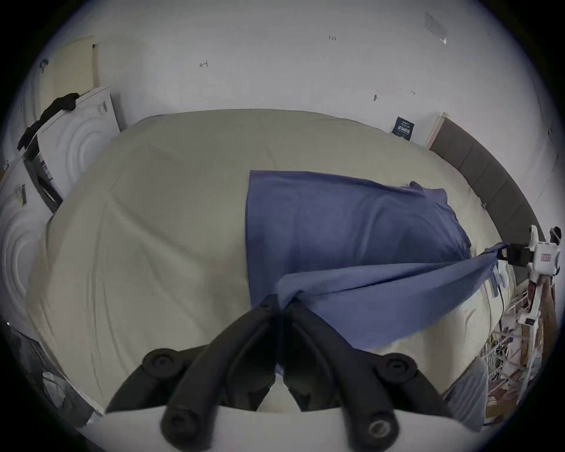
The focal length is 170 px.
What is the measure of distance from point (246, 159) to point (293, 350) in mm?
392

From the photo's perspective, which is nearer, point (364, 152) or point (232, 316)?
point (232, 316)

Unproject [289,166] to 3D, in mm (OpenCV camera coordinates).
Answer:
(15, -141, 376)

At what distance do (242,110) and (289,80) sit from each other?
29.7 cm

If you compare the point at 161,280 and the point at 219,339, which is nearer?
the point at 219,339

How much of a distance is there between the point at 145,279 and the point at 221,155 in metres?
0.329

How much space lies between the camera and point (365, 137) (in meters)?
0.609

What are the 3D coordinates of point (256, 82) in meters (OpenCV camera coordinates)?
(-0.138, -0.749, 0.645)

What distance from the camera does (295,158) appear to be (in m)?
0.404

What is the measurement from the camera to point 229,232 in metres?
0.252

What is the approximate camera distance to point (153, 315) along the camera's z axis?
6.33 inches

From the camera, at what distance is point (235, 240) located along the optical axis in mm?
245

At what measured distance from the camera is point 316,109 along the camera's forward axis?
78.1 cm

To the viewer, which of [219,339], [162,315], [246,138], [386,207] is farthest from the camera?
[246,138]

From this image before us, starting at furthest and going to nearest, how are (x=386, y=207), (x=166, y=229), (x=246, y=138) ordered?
(x=246, y=138), (x=386, y=207), (x=166, y=229)

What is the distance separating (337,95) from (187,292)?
1.063m

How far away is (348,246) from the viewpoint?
0.255 meters

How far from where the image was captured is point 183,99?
64.4 centimetres

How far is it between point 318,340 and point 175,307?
202 millimetres

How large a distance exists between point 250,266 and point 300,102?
0.916 meters

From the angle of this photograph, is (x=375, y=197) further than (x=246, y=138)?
No

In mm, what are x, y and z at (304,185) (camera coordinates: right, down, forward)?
(43, -84, 328)

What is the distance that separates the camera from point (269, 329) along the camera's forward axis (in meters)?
0.080
